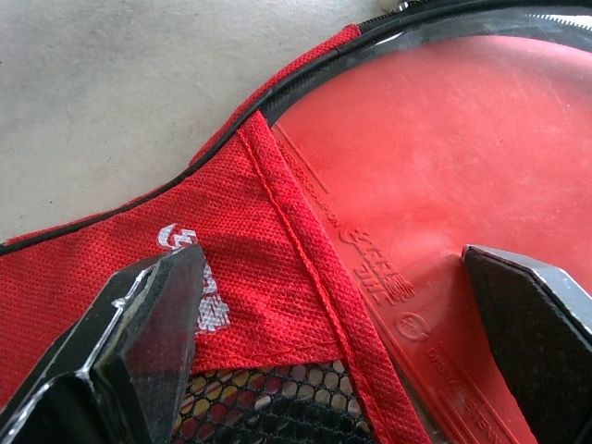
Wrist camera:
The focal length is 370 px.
Give me the range from the camera to the surface at 481,402. Roughly is fine.
87 mm.
When you look at this picture and think about how far things are from the camera, which would you say is nearer, the surface at 351,364 or the surface at 573,73?
The surface at 351,364.
Distance of the surface at 415,224 from the lens? Roughly is fine.
103 mm.
Which sits in front relative to the camera, the surface at 47,126 or the surface at 327,267?
The surface at 327,267.
Guess how far the surface at 261,389 is from the lens. Roughly is fine.
93 mm.
